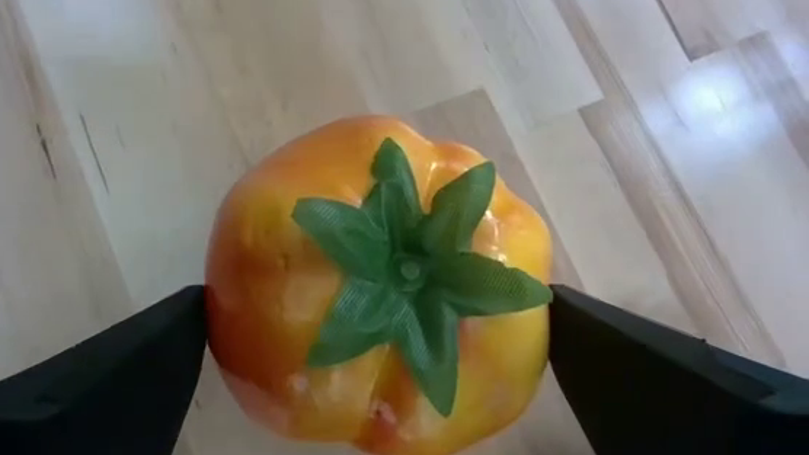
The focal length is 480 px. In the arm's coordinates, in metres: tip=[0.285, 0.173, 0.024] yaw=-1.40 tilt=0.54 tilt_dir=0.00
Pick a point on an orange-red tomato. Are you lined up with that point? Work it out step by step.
Orange-red tomato: pixel (380, 287)
Spot straight below the gripper: (388, 312)
Gap right in the picture ≈ -0.006 m
Gap up in the picture ≈ 0.004 m
Picture right, in the arm's axes = (cos(yaw), sin(yaw)) = (cos(-1.40), sin(-1.40)) = (0.170, -0.985)
Picture up, in the arm's axes = (-sin(yaw), cos(yaw)) = (0.985, 0.170)
Move = gap right × picture right + gap up × picture up = -0.006 × (0.170, -0.985) + 0.004 × (0.985, 0.170) = (0.003, 0.007) m
Target = tip + move = (0.285, 0.173) + (0.003, 0.007) = (0.288, 0.180) m
Length of the move = √(0.003² + 0.007²) = 0.008 m
Lined up (within 0.02 m)? 0.008 < 0.02, so yes
